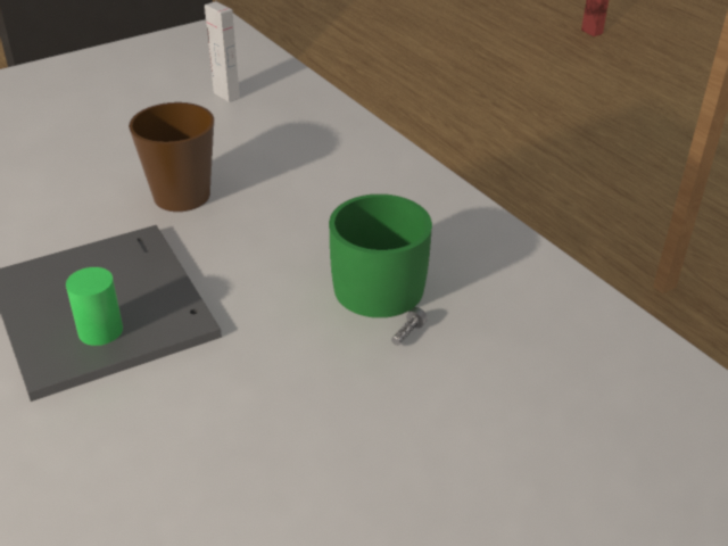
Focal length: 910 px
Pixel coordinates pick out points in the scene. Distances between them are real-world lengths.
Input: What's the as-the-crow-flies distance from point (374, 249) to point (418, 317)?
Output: 8.9 cm.
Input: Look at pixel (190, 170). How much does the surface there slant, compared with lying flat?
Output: 82°.
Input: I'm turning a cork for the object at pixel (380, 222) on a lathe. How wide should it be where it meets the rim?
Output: 7.1 cm.
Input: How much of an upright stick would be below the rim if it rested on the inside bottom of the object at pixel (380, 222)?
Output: 6.2 cm.
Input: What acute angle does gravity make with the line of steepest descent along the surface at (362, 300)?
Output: 5°.
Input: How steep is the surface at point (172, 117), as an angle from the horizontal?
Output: 81°.
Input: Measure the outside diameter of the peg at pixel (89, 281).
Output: 3.3 cm.
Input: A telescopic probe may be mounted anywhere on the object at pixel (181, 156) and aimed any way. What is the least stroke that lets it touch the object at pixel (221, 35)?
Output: 14.6 cm.
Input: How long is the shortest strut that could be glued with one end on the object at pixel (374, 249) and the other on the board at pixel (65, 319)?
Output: 9.7 cm.
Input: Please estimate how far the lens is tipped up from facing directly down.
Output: 51°.
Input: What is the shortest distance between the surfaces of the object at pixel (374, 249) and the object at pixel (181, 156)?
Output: 14.8 cm.
